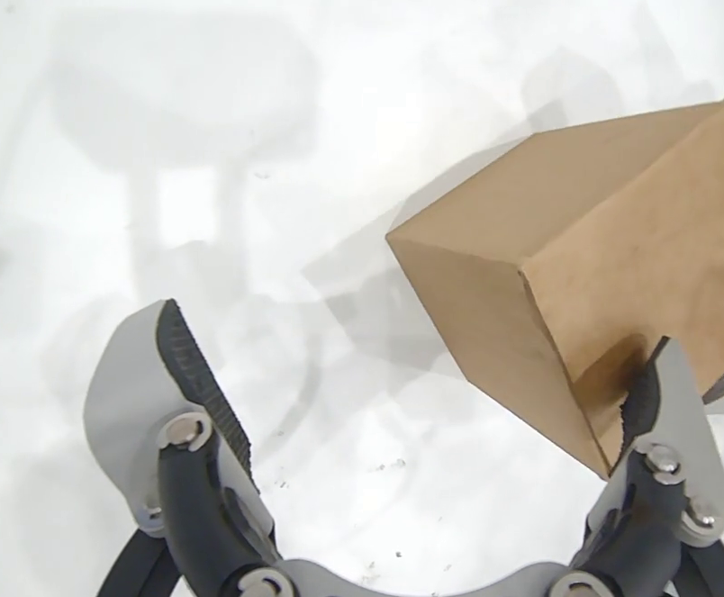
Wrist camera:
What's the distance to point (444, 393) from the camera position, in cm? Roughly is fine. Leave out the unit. 19
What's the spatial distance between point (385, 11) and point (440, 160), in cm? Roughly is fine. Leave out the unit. 5
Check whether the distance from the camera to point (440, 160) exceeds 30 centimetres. no
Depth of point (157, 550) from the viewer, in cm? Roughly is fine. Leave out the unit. 8
